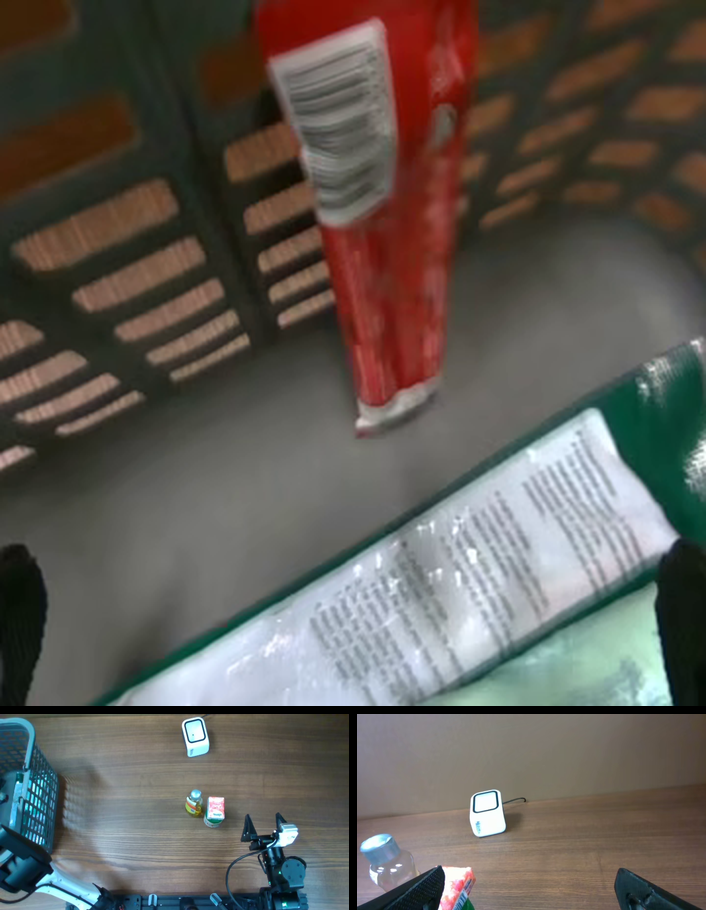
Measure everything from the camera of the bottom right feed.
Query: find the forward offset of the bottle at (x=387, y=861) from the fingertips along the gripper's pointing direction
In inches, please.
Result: 3 inches.
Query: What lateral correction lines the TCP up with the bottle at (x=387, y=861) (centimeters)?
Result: 17 centimeters to the left to line up with the bottle at (x=387, y=861).
